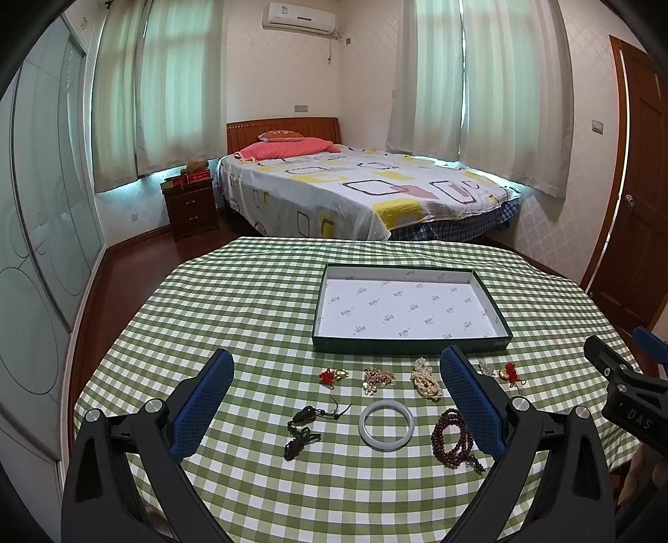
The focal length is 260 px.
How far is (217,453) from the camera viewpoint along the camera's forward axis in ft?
0.759

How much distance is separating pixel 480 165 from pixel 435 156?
41.5cm

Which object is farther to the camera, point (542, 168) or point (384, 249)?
point (542, 168)

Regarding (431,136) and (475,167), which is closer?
(475,167)

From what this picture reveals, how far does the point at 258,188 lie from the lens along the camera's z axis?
1404mm

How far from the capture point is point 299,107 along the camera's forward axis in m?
2.415

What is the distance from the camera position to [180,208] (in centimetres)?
183.3

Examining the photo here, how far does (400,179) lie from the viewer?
1.169 metres

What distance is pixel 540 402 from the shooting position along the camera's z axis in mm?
268

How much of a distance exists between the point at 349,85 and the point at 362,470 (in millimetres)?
3252

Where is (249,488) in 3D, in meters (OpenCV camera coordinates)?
(-0.098, 0.232, 0.201)

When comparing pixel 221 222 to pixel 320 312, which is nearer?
pixel 320 312

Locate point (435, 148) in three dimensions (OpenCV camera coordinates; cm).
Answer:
(81.0, -108.2, 180.9)

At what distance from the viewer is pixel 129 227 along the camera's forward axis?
184.0 cm

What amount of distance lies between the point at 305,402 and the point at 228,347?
0.162m

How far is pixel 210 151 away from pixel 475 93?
234.3 cm

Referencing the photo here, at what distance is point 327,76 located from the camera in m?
2.368
